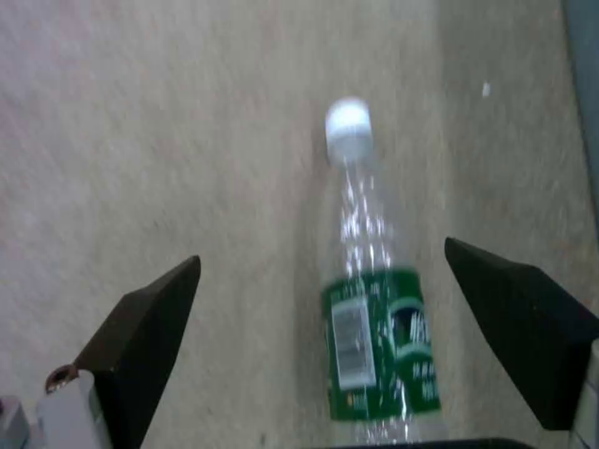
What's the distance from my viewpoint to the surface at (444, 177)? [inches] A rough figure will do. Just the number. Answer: 9
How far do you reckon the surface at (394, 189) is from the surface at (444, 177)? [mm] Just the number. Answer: 42
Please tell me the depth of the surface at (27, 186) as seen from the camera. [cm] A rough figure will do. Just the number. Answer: 20
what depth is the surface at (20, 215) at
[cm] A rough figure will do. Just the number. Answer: 19
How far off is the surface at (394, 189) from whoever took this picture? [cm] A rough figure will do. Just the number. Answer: 23
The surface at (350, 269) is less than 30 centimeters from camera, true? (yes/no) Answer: yes
